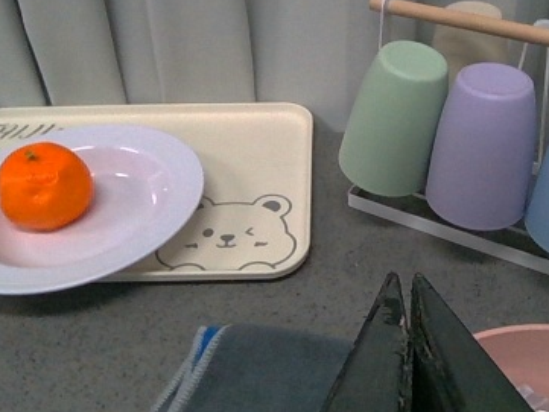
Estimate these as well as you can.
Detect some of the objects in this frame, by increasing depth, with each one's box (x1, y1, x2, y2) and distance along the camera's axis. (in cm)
1. purple cup: [426, 62, 537, 231], 42.7 cm
2. green plastic cup: [339, 41, 449, 196], 46.3 cm

